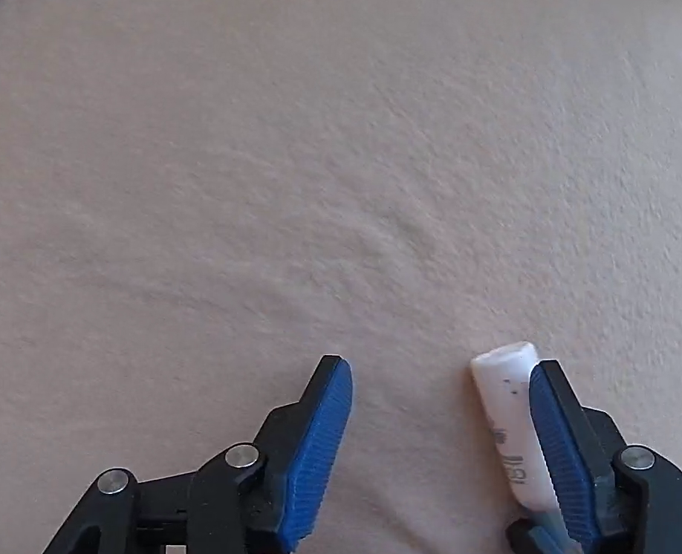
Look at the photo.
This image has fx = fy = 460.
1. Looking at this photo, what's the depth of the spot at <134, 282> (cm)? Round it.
13
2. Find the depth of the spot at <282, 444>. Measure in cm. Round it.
9
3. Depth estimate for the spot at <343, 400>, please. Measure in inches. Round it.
5
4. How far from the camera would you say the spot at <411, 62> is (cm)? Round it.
16
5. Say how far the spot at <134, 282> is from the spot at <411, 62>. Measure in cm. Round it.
13
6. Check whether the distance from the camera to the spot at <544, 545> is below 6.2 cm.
no
